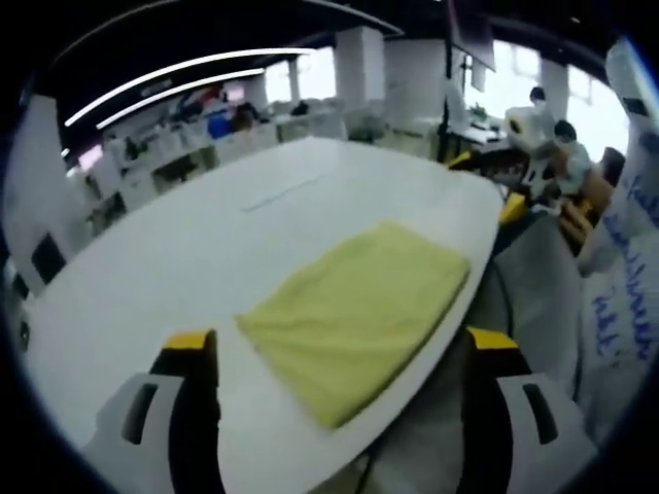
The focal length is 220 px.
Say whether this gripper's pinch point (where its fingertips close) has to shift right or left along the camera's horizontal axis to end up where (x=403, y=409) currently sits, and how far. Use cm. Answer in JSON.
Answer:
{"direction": "right", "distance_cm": 8.1}

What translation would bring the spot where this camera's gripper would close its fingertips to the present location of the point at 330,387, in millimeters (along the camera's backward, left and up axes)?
(-99, 7, -128)

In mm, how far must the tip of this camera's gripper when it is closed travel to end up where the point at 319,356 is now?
167

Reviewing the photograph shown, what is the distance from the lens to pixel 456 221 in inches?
19.12

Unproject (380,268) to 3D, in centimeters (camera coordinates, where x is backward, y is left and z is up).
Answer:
(-37.6, -7.4, -4.6)

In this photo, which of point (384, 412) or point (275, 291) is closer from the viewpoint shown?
point (384, 412)

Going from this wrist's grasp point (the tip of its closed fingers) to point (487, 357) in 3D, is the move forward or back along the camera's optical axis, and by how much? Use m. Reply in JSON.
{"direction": "back", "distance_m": 0.061}

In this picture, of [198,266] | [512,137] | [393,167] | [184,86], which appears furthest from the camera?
[184,86]

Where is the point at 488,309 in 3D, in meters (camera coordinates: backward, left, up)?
(-0.295, -0.256, -0.115)

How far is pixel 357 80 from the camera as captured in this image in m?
3.44

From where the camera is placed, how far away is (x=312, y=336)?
28.0 cm

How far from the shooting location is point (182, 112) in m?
3.75

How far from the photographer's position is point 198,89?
3.90m

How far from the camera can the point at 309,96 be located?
4.73m

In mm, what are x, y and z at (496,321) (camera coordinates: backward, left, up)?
(-271, -260, -132)

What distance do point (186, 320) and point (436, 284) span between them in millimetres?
437

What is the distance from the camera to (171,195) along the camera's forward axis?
0.76 metres

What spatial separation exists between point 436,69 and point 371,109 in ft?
5.98

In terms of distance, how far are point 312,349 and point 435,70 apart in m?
5.13

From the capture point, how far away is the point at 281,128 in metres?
2.44

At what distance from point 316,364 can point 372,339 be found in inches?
3.25

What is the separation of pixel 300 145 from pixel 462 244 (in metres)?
1.01

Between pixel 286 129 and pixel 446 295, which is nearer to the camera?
pixel 446 295

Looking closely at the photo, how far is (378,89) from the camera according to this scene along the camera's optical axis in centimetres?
362.3

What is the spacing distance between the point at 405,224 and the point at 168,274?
0.56m

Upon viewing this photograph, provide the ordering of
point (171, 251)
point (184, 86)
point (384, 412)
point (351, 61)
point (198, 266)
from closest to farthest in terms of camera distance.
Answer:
point (384, 412) → point (198, 266) → point (171, 251) → point (351, 61) → point (184, 86)

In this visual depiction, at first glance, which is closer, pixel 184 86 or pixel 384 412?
pixel 384 412
